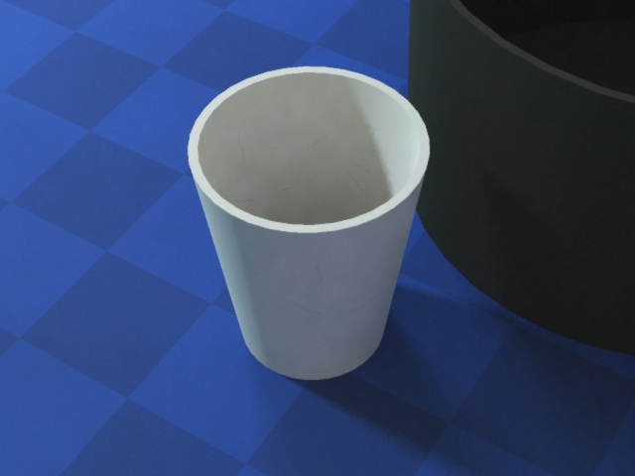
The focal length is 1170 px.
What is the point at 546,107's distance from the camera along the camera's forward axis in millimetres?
353

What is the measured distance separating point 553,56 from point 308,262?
8.73 inches

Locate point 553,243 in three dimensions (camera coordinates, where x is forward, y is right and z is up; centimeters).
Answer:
(39.1, 7.9, -0.2)

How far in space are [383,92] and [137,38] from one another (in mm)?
198

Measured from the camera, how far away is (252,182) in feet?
1.330

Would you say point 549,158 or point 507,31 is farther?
point 507,31

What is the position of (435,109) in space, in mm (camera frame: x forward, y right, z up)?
(408, 41, 45)

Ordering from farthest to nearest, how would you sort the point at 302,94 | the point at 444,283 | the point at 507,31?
the point at 507,31
the point at 444,283
the point at 302,94

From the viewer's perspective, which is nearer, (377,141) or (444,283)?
(377,141)

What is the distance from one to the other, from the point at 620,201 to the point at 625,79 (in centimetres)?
16.4

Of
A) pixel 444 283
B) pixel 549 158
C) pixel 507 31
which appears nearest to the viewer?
pixel 549 158

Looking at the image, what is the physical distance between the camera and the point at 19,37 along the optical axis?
21.37 inches

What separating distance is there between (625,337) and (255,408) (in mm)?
131

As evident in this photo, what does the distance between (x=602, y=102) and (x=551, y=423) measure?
4.64 inches

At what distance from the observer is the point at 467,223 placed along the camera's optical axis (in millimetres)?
420

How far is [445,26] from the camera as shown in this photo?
37.6 cm

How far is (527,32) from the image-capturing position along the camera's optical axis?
0.534 metres

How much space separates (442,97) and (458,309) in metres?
0.082

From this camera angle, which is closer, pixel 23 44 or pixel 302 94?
pixel 302 94

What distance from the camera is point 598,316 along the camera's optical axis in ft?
1.332

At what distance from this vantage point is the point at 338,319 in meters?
0.380

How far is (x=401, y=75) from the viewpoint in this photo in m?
0.521

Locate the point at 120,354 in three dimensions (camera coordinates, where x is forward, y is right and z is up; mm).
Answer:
(419, -70, -42)
